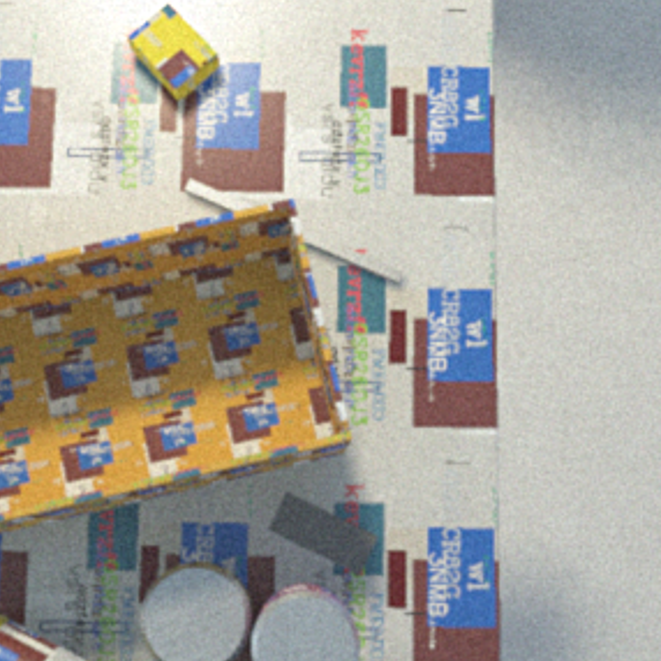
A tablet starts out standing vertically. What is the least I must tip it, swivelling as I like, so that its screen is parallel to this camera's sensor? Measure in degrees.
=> 76°.
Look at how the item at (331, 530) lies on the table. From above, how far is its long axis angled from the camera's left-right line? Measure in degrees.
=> 25°.
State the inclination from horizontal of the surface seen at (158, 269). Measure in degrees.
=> 89°.
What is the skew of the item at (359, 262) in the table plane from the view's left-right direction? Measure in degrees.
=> 24°.
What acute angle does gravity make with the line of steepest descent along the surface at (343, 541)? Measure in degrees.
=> 90°.
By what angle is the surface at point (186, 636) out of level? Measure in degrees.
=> 0°.
